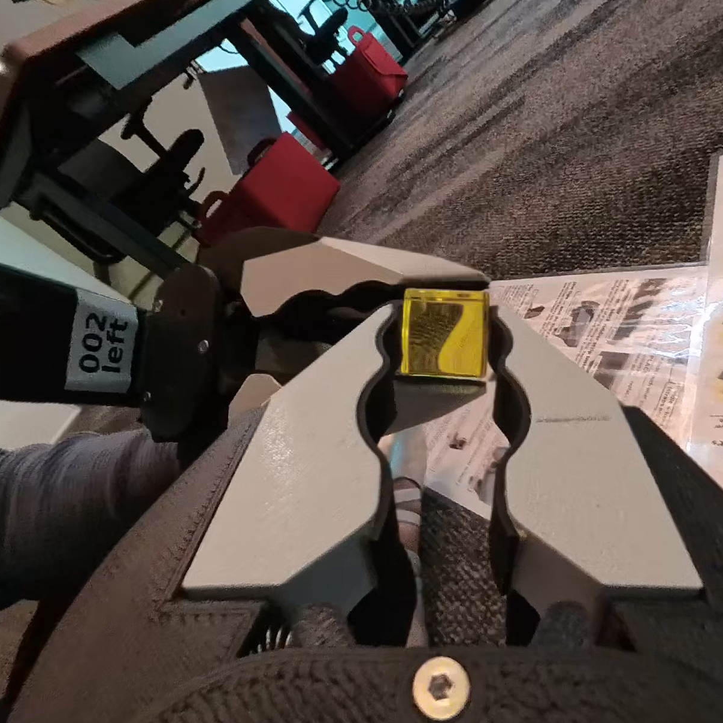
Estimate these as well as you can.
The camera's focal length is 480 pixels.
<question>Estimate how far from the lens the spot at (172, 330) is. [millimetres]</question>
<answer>about 222 mm</answer>
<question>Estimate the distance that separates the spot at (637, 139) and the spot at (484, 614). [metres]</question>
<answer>about 0.594 m</answer>
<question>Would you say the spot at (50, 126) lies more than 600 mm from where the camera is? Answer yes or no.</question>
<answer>yes</answer>
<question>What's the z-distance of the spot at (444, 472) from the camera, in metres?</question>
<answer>about 0.488 m</answer>
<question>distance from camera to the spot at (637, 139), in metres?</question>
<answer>about 0.575 m</answer>
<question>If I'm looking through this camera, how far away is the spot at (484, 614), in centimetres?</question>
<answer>about 35.9 cm</answer>
